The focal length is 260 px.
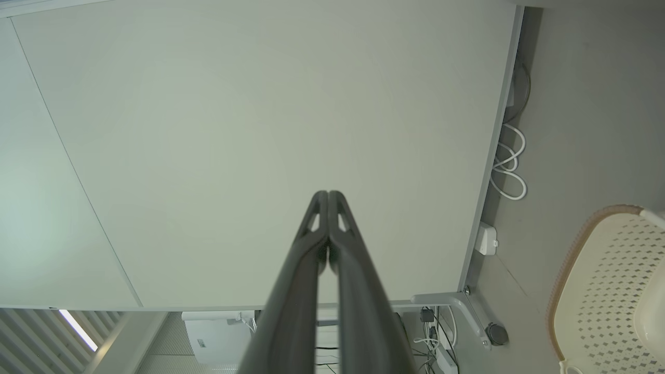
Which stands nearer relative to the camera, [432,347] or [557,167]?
[557,167]

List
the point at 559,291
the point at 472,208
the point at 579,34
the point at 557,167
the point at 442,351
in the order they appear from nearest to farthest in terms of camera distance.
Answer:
1. the point at 559,291
2. the point at 579,34
3. the point at 557,167
4. the point at 472,208
5. the point at 442,351

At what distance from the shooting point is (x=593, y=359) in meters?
0.381

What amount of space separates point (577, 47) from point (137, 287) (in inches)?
53.61

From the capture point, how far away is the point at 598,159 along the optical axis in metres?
0.456

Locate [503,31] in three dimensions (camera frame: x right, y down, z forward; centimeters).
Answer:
(37.6, -34.1, 54.3)

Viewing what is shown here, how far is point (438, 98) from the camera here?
60.5cm

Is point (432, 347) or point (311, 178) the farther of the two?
point (432, 347)

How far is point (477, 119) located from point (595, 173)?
25.8 cm

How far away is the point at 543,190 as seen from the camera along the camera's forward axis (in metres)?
0.595

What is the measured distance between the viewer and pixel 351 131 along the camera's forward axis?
0.637 meters

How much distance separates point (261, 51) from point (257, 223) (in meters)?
0.454

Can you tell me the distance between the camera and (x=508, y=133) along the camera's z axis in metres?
0.692

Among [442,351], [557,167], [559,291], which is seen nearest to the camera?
[559,291]

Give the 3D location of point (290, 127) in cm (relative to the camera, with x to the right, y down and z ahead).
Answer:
(-9.8, -14.9, 62.9)

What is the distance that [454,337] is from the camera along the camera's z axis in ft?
3.693

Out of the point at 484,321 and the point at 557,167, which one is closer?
the point at 557,167

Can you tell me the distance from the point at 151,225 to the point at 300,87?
591mm

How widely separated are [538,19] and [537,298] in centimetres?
66.7

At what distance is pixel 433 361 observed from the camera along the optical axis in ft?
4.306

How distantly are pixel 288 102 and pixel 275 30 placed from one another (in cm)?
14.9

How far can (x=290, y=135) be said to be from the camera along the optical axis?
0.639 metres

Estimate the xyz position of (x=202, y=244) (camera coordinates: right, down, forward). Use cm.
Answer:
(-39.3, 17.3, 78.7)
